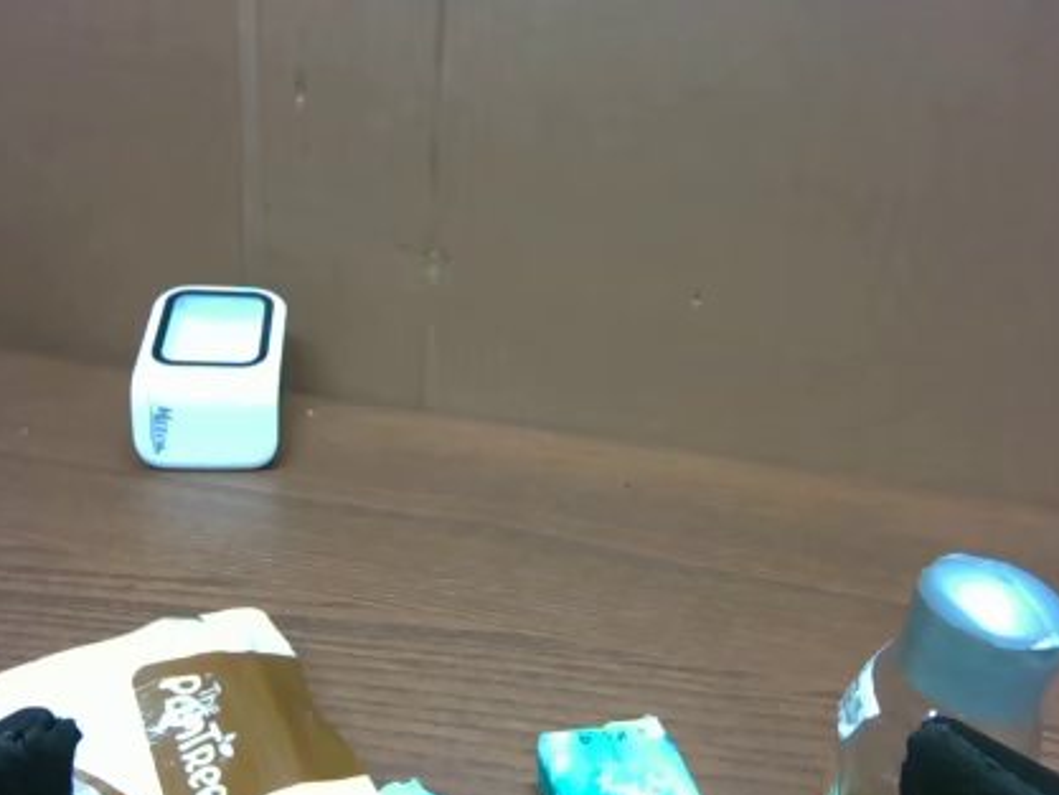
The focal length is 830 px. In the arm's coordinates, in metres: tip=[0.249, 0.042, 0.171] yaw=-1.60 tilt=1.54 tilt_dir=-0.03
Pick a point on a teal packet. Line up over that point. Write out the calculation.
Teal packet: pixel (613, 775)
Spot straight below the gripper: below the image
Gap right in the image ≈ 0.051 m
Gap up in the image ≈ 0.145 m
Image right, in the arm's axes = (cos(yaw), sin(yaw)) = (cos(-1.60), sin(-1.60)) = (-0.029, -1.000)
Image up, in the arm's axes = (-sin(yaw), cos(yaw)) = (1.000, -0.029)
Move = gap right × image right + gap up × image up = 0.051 × (-0.029, -1.000) + 0.145 × (1.000, -0.029) = (0.144, -0.055) m
Goal = tip + move = (0.249, 0.042) + (0.144, -0.055) = (0.393, -0.013) m
Distance to move = √(0.144² + (-0.055)²) = 0.154 m
Lined up already (within 0.02 m)? 0.154 ≥ 0.02, so no
